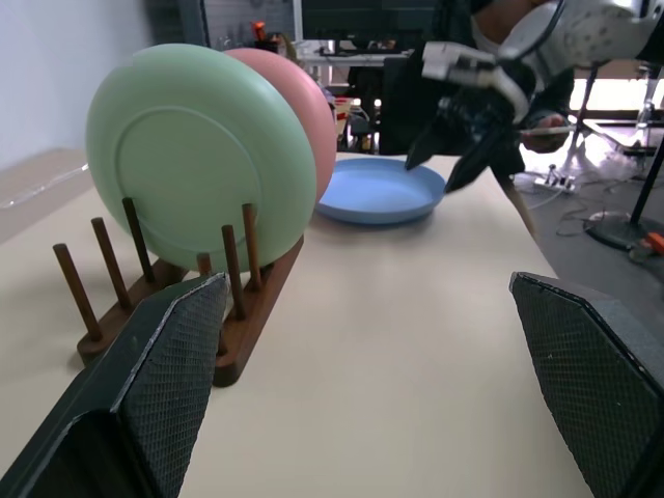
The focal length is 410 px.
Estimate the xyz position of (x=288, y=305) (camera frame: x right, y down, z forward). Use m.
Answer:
(-0.038, 0.047, 0.353)

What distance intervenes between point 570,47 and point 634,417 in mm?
435

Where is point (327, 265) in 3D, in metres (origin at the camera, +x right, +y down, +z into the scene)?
(-0.005, 0.014, 0.410)

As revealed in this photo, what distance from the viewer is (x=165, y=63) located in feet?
0.868

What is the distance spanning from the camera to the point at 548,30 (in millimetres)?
379

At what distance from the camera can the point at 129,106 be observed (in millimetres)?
281

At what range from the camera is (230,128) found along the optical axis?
0.910ft

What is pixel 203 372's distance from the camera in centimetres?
8.4

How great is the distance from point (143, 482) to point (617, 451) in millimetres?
74

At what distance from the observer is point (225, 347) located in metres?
0.277

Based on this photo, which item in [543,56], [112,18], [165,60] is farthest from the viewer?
[112,18]

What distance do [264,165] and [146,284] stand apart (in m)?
0.153

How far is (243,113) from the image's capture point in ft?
0.893

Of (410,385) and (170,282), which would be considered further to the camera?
(170,282)

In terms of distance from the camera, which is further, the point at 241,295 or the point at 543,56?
the point at 543,56

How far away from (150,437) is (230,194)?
0.842ft

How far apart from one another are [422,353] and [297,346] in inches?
3.69

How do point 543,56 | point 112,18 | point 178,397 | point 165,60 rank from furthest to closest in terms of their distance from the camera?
point 112,18, point 543,56, point 165,60, point 178,397

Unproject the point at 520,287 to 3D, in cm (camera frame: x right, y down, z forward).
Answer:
(4.5, 0.9, 9.8)

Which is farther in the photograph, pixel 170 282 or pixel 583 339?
pixel 170 282

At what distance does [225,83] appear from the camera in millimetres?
266

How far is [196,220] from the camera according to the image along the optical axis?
0.323 m

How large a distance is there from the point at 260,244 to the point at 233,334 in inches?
2.90
